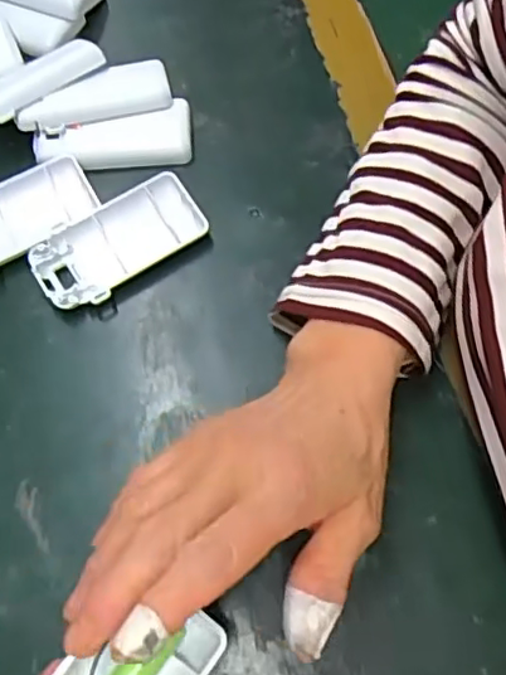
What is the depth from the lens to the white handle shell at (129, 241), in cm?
39.5
